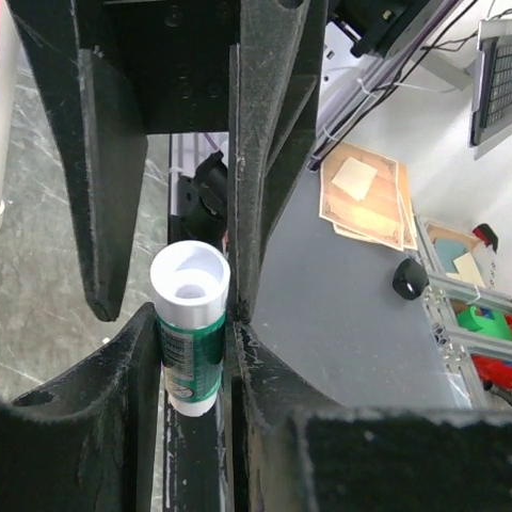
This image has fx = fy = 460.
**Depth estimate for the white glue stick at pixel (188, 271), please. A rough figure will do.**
Roughly 11 centimeters from the viewpoint.

